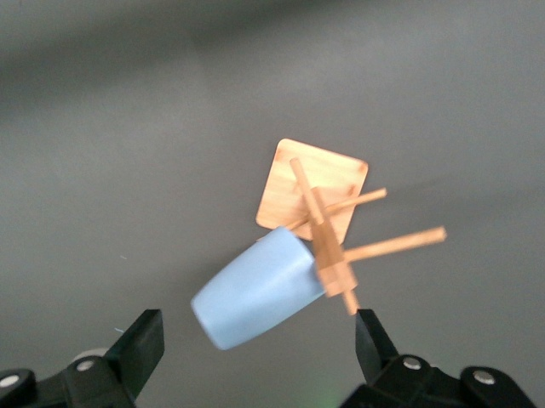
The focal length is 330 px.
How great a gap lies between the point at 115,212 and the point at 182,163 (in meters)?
0.163

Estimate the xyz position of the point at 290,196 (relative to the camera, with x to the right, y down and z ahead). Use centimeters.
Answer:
(2.8, -1.5, 58.3)

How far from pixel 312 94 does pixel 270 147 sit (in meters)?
0.113

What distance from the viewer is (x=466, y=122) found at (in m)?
0.551

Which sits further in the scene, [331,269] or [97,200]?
[97,200]

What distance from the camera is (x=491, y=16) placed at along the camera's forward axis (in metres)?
0.516

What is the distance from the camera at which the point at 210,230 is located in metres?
0.615

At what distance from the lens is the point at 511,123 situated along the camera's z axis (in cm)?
54.8

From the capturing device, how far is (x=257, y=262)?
28.8cm

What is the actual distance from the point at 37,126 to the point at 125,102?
6.79 inches

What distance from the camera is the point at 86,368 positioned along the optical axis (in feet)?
0.340

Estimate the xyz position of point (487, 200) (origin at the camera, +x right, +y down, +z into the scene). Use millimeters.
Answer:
(375, -9, 577)

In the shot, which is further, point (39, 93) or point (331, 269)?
point (39, 93)

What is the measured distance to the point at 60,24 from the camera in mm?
552

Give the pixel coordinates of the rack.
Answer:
(324, 204)

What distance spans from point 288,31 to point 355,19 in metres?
0.110

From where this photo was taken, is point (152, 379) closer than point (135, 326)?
No

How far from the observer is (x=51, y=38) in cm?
55.7
